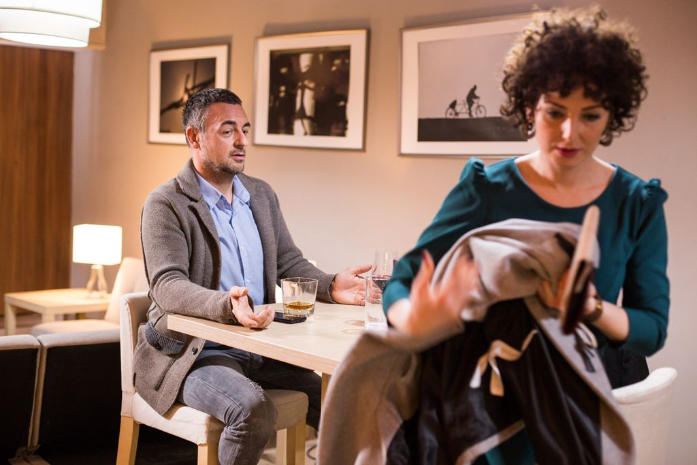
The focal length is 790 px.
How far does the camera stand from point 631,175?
58.5 inches

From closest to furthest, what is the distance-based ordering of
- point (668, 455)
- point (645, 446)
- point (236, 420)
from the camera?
point (645, 446), point (236, 420), point (668, 455)

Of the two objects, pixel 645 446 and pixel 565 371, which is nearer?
pixel 565 371

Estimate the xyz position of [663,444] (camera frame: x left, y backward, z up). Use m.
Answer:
(-0.68, -1.69, -0.46)

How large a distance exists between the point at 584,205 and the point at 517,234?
22 centimetres

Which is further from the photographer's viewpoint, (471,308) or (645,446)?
(645,446)

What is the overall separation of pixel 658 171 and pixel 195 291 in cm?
216

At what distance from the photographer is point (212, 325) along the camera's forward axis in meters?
2.42

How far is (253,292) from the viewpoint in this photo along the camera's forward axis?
2.92 metres

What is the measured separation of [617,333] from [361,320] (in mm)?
1299

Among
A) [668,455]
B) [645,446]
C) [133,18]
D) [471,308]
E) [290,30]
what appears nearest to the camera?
[471,308]

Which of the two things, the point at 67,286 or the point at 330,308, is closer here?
the point at 330,308

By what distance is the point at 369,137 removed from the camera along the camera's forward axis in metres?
4.58

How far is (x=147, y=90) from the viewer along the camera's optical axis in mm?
6090

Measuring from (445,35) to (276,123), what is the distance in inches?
53.8

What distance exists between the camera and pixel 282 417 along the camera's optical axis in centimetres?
275

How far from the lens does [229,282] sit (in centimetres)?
288

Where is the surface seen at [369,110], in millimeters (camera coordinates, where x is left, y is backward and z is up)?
(-125, -4578, 710)

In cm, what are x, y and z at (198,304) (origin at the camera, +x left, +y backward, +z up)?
(48, -250, -23)

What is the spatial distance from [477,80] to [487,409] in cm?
299

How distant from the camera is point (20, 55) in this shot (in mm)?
6824

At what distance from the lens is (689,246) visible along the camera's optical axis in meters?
3.45

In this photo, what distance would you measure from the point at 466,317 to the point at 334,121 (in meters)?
3.57
